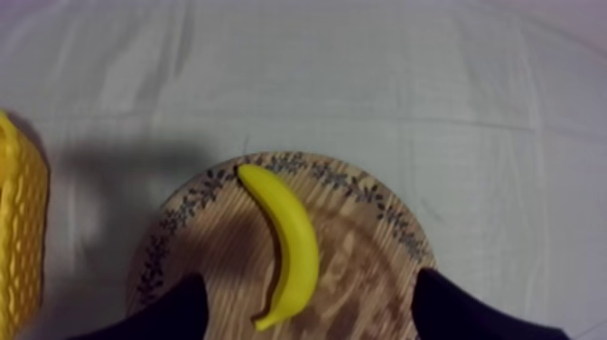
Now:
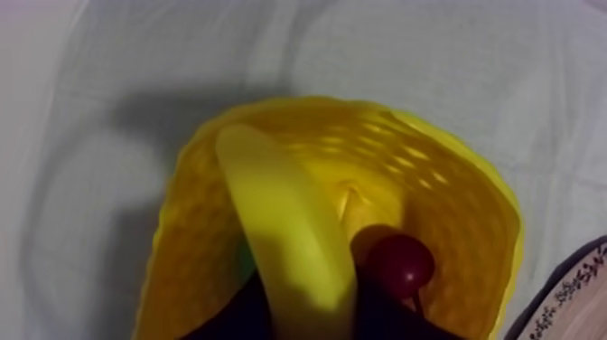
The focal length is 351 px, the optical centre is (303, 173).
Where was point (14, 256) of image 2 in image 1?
out of view
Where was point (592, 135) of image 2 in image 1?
[205, 69]
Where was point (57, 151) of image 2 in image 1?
out of view
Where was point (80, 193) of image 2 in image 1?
out of view
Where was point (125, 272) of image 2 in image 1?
out of view
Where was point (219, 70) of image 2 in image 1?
out of view
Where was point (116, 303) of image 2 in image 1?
out of view
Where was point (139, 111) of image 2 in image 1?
out of view
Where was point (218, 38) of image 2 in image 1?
out of view
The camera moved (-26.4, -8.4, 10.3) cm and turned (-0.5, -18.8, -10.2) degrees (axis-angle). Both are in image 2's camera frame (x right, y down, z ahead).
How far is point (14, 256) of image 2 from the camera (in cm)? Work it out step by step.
In image 1: out of view, so can't triangulate
Depth: about 30.6 cm
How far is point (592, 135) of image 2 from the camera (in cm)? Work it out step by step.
In image 1: (205, 69)
Lens distortion: too large to triangulate
Depth: about 27.0 cm
